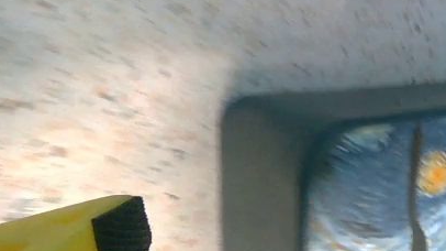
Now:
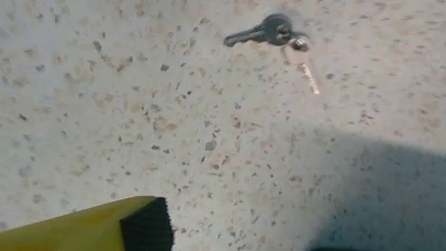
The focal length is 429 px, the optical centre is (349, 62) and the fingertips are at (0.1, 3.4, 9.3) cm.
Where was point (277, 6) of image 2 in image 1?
out of view
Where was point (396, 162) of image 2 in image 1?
out of view
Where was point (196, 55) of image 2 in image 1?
out of view
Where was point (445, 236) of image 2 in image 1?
[402, 59]
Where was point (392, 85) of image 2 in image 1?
out of view
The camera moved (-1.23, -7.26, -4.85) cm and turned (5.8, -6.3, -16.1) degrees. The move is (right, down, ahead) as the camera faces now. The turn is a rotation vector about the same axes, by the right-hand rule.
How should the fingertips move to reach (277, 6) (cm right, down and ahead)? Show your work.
Match in image 1: out of view, so can't triangulate
Estimated depth: about 19.4 cm
Right of the camera = (x - centre x) * depth / focal length = (277 - 349) * 19.4 / 429 = -3.3 cm
Down from the camera = (y - centre y) * depth / focal length = (6 - 62) * 19.4 / 429 = -2.5 cm
Offset = (right, down, depth) - fingertips = (-3.3, -2.5, 19.4) - (0.1, 3.4, 9.3) = (-3.4, -5.9, 10.1) cm
Is that point where the fingertips would close? no
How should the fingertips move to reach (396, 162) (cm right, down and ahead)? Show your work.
Match in image 1: out of view, so can't triangulate
Estimated depth: about 22.9 cm
Right of the camera = (x - centre x) * depth / focal length = (396 - 349) * 22.9 / 429 = 2.5 cm
Down from the camera = (y - centre y) * depth / focal length = (162 - 62) * 22.9 / 429 = 5.3 cm
Offset = (right, down, depth) - fingertips = (2.5, 5.3, 22.9) - (0.1, 3.4, 9.3) = (2.4, 1.9, 13.6) cm
Is that point where the fingertips would close? no
